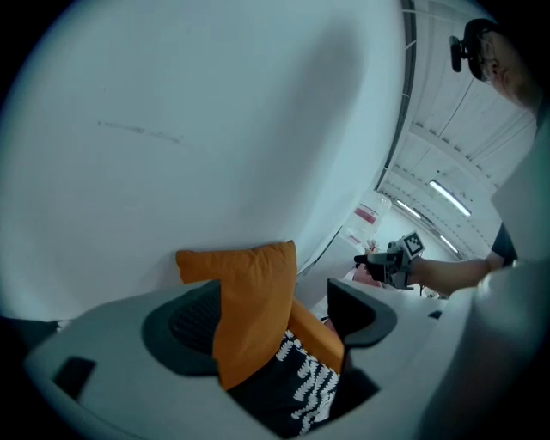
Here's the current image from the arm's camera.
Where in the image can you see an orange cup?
Orange cup not visible.
